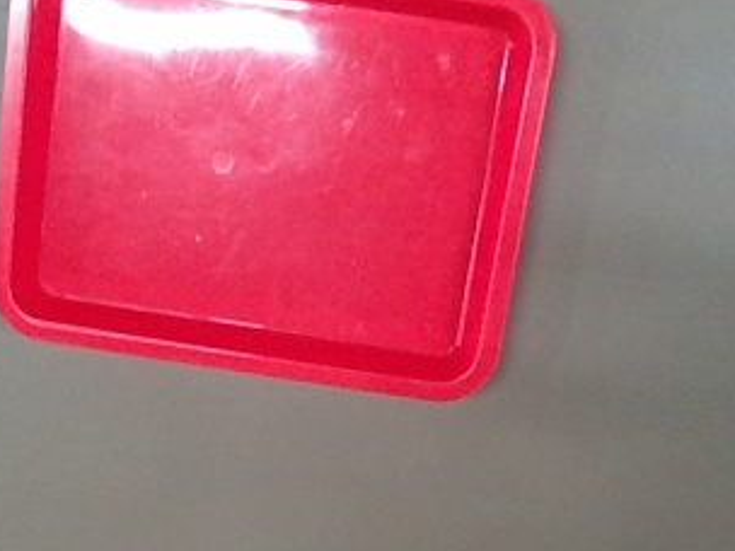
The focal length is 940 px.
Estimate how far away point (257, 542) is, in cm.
66.9
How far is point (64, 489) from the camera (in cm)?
66.4
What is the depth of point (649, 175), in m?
0.611
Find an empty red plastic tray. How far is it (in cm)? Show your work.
Location: (274, 163)
Edges: (1, 123), (528, 200)
Size in pixels = √((528 − 1)² + (200 − 123)²) = 533 px
True size ≈ 33.4 cm
Depth = focal length × true size ÷ size in pixels = 940 × 33.4 ÷ 533 = 58.9 cm
